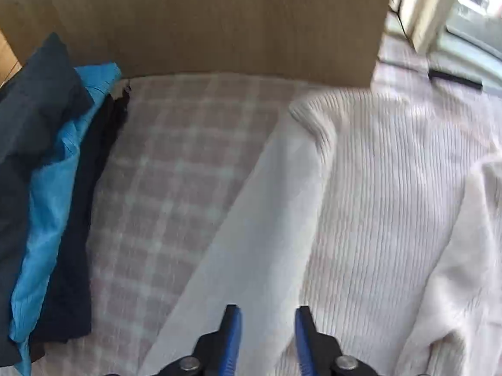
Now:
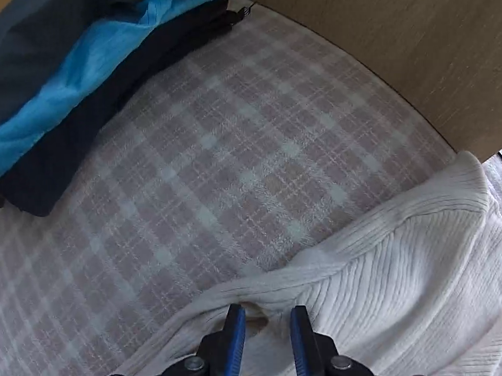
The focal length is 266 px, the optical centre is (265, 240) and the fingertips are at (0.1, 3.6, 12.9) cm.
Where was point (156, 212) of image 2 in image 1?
[166, 278]
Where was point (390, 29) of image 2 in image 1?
[239, 31]
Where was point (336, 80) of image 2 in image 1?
[227, 98]
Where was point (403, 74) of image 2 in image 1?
[270, 59]
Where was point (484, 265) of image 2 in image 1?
[424, 153]
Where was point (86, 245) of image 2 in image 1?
[130, 336]
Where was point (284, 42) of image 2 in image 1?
[171, 96]
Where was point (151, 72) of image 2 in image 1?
[94, 184]
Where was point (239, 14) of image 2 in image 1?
[124, 96]
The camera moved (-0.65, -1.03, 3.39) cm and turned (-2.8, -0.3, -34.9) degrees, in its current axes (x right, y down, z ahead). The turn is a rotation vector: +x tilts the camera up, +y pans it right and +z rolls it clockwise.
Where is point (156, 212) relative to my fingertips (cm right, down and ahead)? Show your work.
In image 1: (166, 278)
Lens distortion: small
Without the rotation = (166, 278) rotated by (2.8, 0.3, 34.9) degrees = (167, 203)
Shift in x = 167 - 156 = 11 px
Pixels from centre = 167 - 265 = -98 px
Depth = (focal length · move right - pixels from centre · move ahead) / shift = (266 · (-0.65) - (-98) · 3.39) / 11 = (-172.9 - (-332.22)) / 11 = 159.32 / 11 = 14.5 cm
Right of the camera ≈ -6.3 cm
Down from the camera ≈ -1.7 cm
From the fingertips = (right, down, depth) - fingertips = (-6.3, -1.7, 14.5) - (0.1, 3.6, 12.9) = (-6.4, -5.3, 1.6) cm
Would closing now pinch that exact spot? no
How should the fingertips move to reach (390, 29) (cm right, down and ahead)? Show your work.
In image 1: (239, 31)
Lens distortion: too large to triangulate
Estimated depth ≈ 16.0 cm
Right of the camera ≈ 11.2 cm
Down from the camera ≈ -18.9 cm
From the fingertips = (right, down, depth) - fingertips = (11.2, -18.9, 16.0) - (0.1, 3.6, 12.9) = (11.1, -22.5, 3.1) cm
Would closing now pinch that exact spot? no
